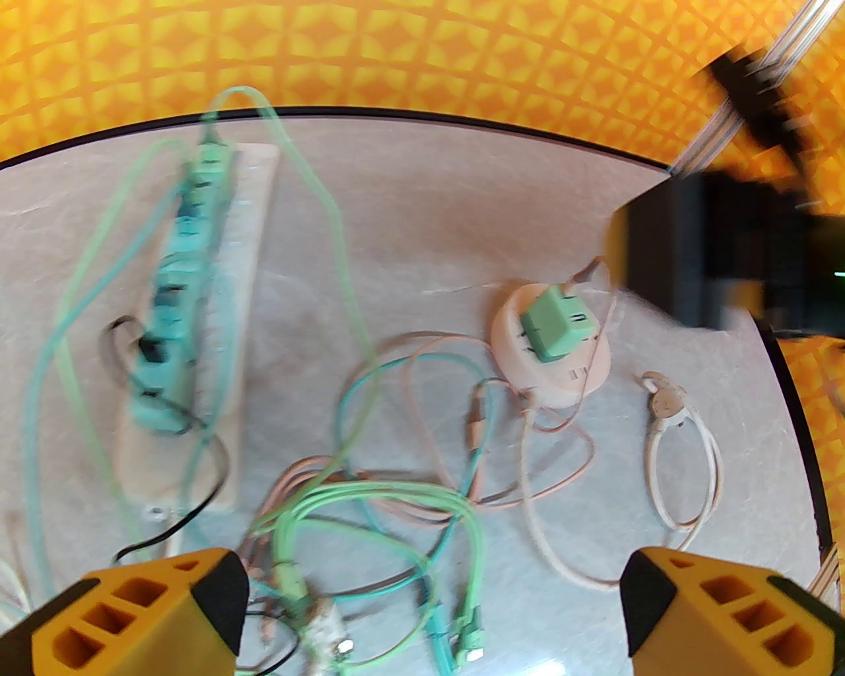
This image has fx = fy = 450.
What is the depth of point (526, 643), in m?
0.252
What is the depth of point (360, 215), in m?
0.370
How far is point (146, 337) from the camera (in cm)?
19.4
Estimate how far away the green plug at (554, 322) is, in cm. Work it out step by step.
Physical size: about 4.4 cm
Opposite edges: (536, 299), (574, 349)
Apparent size = sqrt((574 - 536)^2 + (349 - 299)^2) = 63 px
Depth = focal length * physical size / apparent size = 450 * 4.4 / 63 = 31.4 cm
